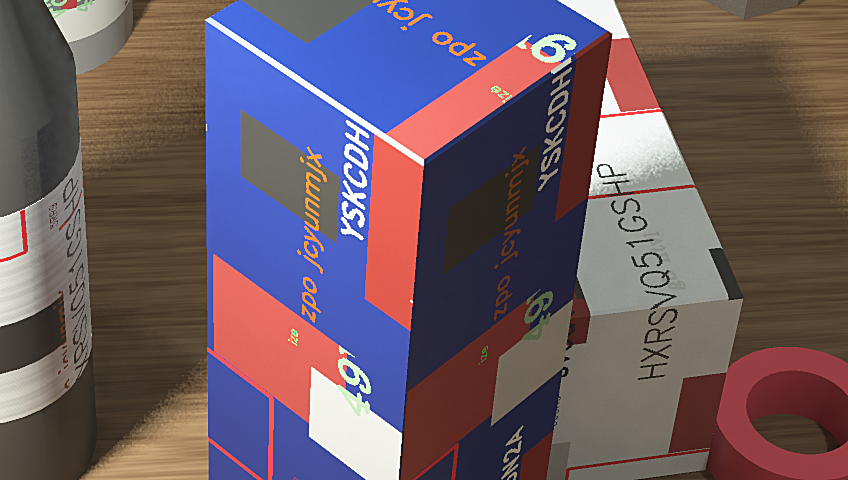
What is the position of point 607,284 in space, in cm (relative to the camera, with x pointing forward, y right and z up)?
(63.5, 4.9, -1.2)

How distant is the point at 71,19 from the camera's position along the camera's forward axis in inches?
30.60

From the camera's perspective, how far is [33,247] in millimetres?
595

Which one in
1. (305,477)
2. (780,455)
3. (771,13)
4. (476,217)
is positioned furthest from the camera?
(771,13)

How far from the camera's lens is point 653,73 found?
0.813 m

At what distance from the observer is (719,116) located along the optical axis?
799mm

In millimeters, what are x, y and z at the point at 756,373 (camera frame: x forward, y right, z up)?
(690, 97, -39)

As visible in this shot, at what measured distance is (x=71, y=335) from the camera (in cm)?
63.1

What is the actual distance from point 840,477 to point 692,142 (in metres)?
0.162

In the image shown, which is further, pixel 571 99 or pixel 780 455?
pixel 780 455

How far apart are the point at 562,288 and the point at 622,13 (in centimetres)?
28.5

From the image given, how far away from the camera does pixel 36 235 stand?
59.3 centimetres

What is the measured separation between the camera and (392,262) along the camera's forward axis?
20.05 inches

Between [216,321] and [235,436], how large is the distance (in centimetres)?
3.8

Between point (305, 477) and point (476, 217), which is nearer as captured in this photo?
point (476, 217)

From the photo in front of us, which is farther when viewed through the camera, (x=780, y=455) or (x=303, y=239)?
(x=780, y=455)

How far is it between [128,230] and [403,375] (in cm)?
23.4

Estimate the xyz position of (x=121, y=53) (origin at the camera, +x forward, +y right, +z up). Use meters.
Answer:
(0.804, -0.103, 0.063)

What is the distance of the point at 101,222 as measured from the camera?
0.745 m

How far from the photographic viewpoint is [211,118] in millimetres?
531

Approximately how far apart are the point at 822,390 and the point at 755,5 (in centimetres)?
18.9

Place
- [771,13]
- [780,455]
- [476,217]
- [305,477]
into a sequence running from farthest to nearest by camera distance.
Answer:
[771,13] > [780,455] > [305,477] > [476,217]

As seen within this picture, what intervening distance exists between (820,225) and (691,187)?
11.3cm
